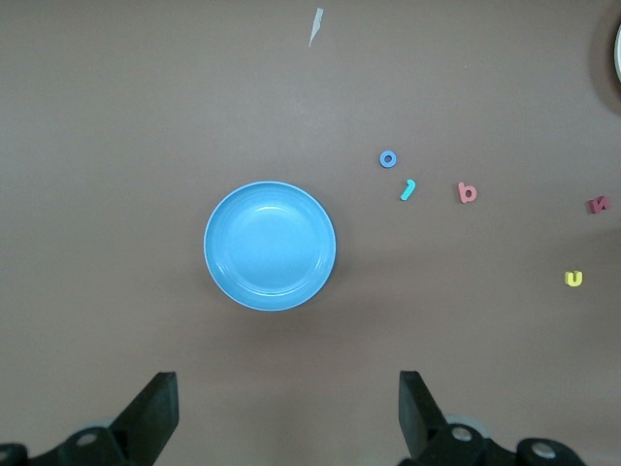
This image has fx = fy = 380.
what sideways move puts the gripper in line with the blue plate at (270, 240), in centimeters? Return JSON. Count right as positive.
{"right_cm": -5.7}
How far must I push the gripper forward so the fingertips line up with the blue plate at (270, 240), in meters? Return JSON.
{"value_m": 0.421}
